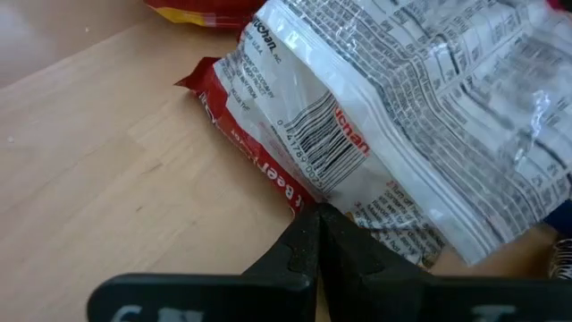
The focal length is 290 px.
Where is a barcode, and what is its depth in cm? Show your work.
Location: (334, 156)
Opposite edges: (305, 108), (344, 179)
Size in pixels = sqrt((344 - 305)^2 + (179 - 108)^2) = 81 px
Real size ≈ 2.7 cm
Distance = focal length * real size / size in pixels = 290 * 2.7 / 81 = 9.7 cm
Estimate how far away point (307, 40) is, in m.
0.095
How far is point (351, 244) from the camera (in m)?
0.072
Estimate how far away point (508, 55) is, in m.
0.093
